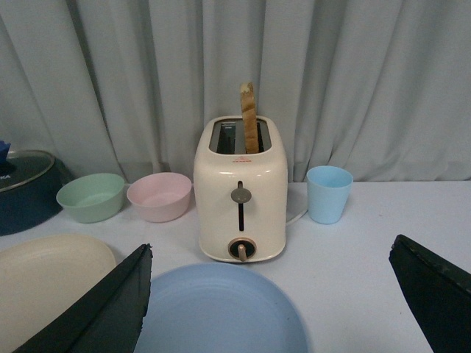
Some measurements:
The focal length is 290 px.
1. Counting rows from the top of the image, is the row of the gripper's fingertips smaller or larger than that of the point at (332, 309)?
smaller
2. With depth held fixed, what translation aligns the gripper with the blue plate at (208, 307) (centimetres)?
4.2cm to the left; 25.0cm down
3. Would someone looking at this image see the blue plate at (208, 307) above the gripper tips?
no
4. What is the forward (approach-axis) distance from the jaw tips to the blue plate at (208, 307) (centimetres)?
approx. 16.0cm
